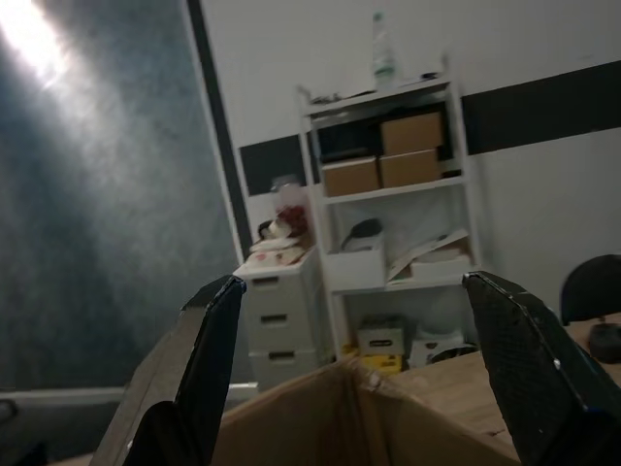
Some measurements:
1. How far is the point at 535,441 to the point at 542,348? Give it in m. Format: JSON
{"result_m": 0.019}
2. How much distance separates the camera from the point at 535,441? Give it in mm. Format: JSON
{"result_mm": 77}
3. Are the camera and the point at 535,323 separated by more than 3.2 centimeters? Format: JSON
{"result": true}
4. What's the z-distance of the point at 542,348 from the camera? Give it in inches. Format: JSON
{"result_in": 2.9}
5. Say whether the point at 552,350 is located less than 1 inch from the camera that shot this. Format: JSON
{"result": false}
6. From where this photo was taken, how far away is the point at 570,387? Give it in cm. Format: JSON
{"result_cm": 6.6}
